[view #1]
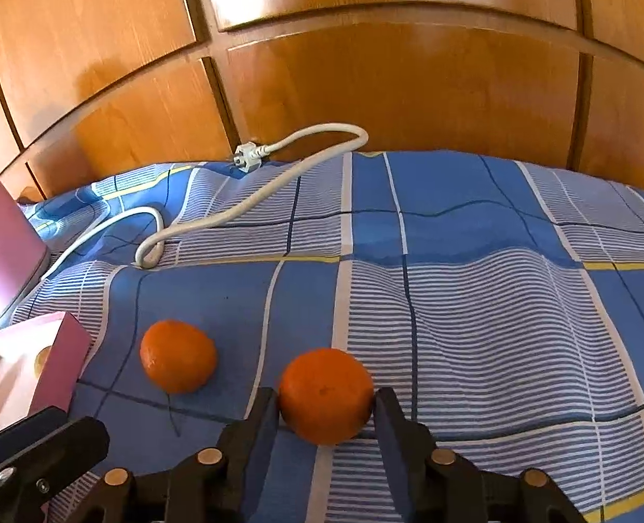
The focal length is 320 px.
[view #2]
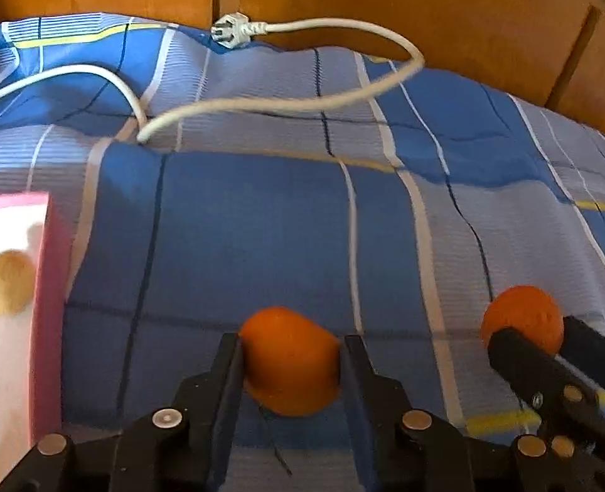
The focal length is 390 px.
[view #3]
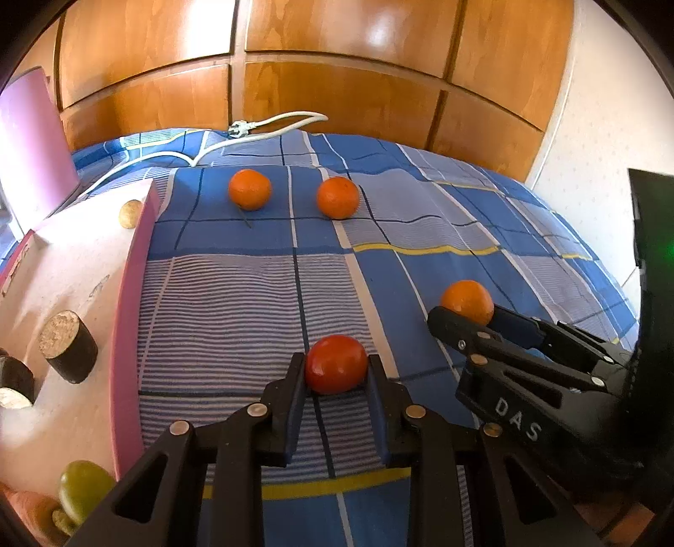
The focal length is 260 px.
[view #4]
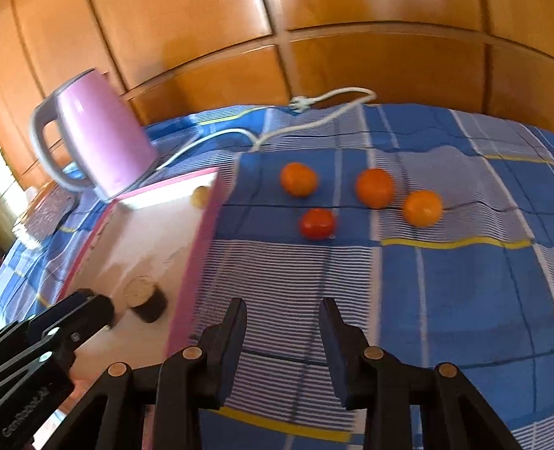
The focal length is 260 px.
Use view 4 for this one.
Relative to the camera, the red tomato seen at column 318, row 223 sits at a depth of twenty-two centimetres.
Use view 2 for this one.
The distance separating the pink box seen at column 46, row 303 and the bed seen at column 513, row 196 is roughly twenty-seven centimetres.
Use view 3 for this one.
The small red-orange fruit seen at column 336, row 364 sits ten centimetres from the camera.
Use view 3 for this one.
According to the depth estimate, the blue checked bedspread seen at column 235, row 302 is fifteen centimetres from the camera.
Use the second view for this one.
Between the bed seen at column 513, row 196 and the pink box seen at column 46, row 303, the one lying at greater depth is the bed.
